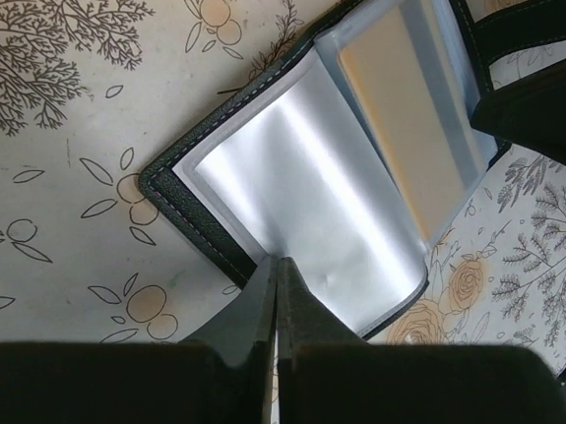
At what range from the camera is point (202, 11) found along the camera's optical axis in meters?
0.132

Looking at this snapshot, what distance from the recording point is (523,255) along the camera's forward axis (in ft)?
0.779

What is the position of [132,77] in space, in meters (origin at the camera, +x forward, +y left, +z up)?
(0.124, 0.044, 0.040)

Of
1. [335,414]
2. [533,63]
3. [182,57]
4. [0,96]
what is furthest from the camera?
[533,63]

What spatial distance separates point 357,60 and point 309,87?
0.88 inches

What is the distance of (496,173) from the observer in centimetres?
21.6

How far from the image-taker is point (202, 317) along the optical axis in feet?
0.477

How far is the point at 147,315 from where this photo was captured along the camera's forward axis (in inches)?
5.34

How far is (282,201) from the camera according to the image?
0.144 m

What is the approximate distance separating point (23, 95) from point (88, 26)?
0.086 ft

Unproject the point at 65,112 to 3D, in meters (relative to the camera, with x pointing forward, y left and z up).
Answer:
(0.117, 0.060, 0.028)

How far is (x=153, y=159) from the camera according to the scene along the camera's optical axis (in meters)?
0.130

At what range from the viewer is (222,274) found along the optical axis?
0.147 m

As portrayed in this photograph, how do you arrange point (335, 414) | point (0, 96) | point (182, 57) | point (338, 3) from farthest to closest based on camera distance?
point (338, 3) → point (182, 57) → point (0, 96) → point (335, 414)

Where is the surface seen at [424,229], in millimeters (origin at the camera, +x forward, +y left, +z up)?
(173, -58, -7)

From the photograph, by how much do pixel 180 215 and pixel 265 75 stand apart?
53 mm

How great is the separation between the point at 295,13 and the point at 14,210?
0.358 feet

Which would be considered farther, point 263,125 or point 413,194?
point 413,194

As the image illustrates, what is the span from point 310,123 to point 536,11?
0.115 m

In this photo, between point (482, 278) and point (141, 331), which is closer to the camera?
point (141, 331)

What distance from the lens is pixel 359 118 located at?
6.00 inches

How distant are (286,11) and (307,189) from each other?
6.2 centimetres
